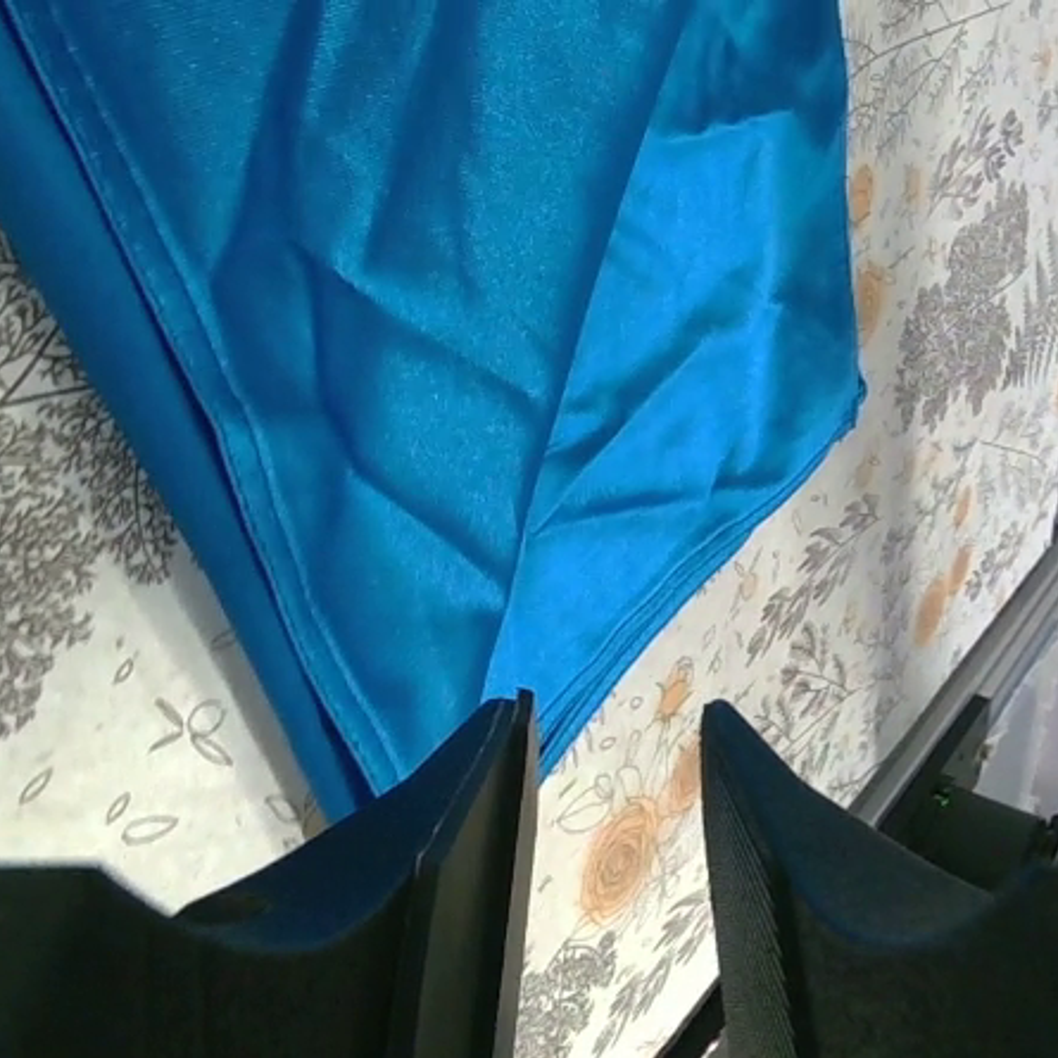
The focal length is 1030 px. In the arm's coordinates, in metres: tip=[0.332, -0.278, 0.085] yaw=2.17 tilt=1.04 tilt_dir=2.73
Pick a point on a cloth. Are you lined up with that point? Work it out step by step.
Cloth: pixel (462, 334)
Where the gripper would land if it went straight down: (324, 607)
Gap right in the picture ≈ 0.037 m
Gap up in the picture ≈ 0.044 m
Picture right, in the arm's axes = (cos(yaw), sin(yaw)) = (cos(2.17), sin(2.17)) = (-0.564, 0.826)
Picture up, in the arm's axes = (-sin(yaw), cos(yaw)) = (-0.826, -0.564)
Move = gap right * picture right + gap up * picture up = 0.037 * (-0.564, 0.826) + 0.044 * (-0.826, -0.564) = (-0.057, 0.006) m
Goal = tip + move = (0.332, -0.278) + (-0.057, 0.006) = (0.275, -0.272) m
Length of the move = sqrt((-0.057)^2 + 0.006^2) = 0.057 m
Lined up (within 0.02 m)? 0.057 >= 0.02, so no
